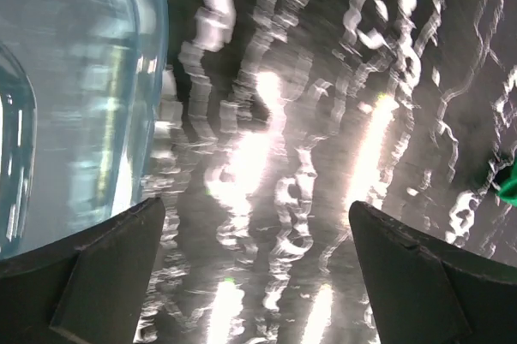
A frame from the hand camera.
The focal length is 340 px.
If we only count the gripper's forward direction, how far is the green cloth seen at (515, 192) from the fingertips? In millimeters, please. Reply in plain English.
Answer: Looking down the gripper's axis, the fingertips are behind the green cloth seen at (515, 192) by 87 millimeters.
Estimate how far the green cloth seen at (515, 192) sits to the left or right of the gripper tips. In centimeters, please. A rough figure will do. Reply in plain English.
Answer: To line the gripper up with the green cloth seen at (515, 192), it needs to move 22 centimeters right.
